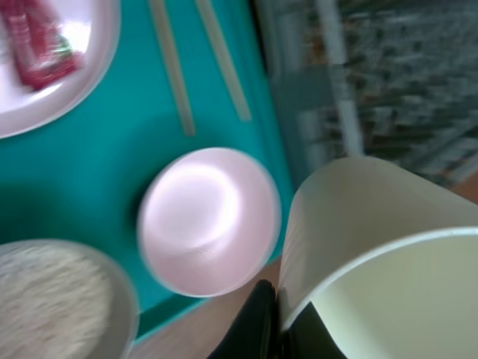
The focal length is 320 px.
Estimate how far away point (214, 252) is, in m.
0.291
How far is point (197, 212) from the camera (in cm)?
28.1
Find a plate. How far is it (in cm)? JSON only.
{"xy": [2, 111], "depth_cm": 20.5}
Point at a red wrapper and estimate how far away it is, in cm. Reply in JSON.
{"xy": [46, 60], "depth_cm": 21.0}
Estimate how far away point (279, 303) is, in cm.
8.0
